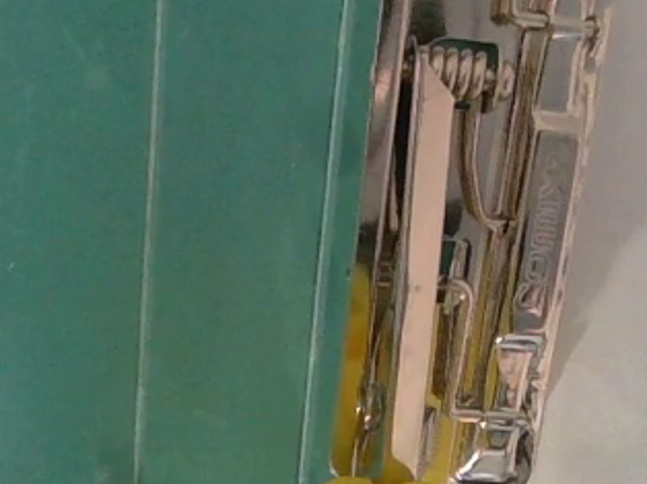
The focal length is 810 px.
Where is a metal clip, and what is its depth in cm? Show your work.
Pixel: (491, 50)
Edges: (371, 109), (588, 132)
Size in the image = √((588 − 371)² + (132 − 109)²) = 218 px
Actual size ≈ 2.4 cm
Depth = focal length × actual size / size in the image = 810 × 2.4 / 218 = 8.9 cm
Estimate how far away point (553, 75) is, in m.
0.086
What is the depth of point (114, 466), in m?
0.096
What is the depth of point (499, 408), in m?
0.094
